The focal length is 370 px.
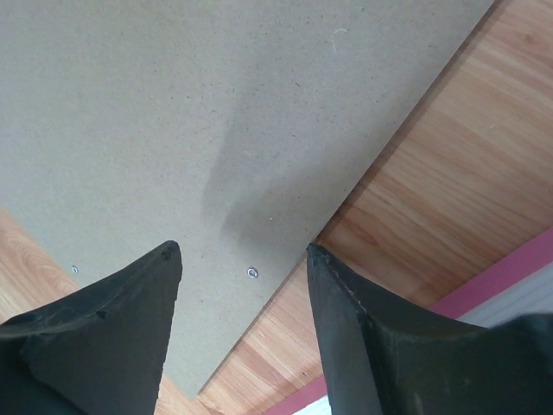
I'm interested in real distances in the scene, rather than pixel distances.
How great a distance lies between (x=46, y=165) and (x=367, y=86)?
0.197 metres

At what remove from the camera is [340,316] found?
96 millimetres

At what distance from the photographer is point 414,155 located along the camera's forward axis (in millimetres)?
119

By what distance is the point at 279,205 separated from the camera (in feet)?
0.481

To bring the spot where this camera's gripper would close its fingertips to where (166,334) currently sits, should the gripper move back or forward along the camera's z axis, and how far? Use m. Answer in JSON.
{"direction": "back", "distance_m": 0.028}

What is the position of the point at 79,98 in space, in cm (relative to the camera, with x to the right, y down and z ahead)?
(-9.9, -5.5, 18.2)

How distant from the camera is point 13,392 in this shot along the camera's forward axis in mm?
53

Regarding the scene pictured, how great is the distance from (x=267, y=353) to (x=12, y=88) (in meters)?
0.208

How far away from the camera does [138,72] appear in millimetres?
157

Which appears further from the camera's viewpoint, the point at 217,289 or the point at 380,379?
the point at 217,289

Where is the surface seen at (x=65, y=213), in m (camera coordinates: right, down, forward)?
(-0.132, 0.004, 0.225)

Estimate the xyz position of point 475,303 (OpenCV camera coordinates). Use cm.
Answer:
(6.5, 3.1, 12.3)

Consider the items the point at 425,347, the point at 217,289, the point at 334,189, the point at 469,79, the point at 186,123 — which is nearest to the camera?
the point at 425,347

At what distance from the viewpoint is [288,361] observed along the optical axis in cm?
18.0

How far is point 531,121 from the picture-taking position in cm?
10.2

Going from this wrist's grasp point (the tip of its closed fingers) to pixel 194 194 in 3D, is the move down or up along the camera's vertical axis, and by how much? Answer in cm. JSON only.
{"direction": "up", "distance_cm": 2.3}

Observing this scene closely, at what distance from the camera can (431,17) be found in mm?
103

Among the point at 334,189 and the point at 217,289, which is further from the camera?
the point at 217,289

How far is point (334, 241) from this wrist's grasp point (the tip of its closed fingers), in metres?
0.035

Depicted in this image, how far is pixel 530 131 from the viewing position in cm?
10.3

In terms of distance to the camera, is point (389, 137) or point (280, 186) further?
point (280, 186)

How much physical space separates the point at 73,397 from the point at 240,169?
0.101 meters

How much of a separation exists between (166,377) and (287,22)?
22.3cm

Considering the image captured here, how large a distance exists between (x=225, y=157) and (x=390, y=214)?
0.222ft

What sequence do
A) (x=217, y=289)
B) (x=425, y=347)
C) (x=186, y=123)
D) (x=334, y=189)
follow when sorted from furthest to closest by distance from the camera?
1. (x=217, y=289)
2. (x=186, y=123)
3. (x=334, y=189)
4. (x=425, y=347)

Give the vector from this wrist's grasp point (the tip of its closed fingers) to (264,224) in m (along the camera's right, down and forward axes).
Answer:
(0.007, -0.010, 0.005)
